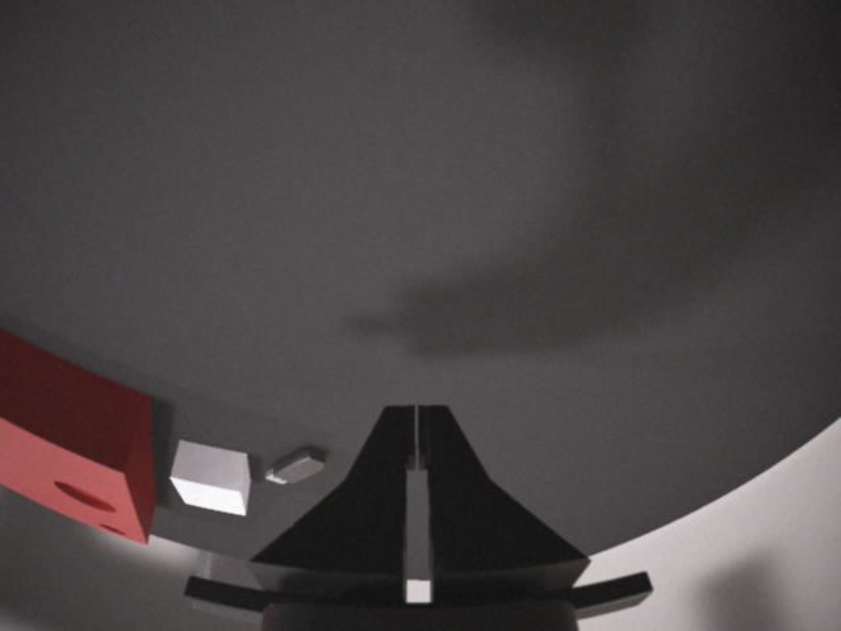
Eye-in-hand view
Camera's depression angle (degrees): 45
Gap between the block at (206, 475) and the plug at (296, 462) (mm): 12
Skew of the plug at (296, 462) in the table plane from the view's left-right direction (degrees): 44
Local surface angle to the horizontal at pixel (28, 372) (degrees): 90
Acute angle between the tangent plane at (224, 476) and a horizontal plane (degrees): 90
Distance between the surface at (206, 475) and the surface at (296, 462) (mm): 53
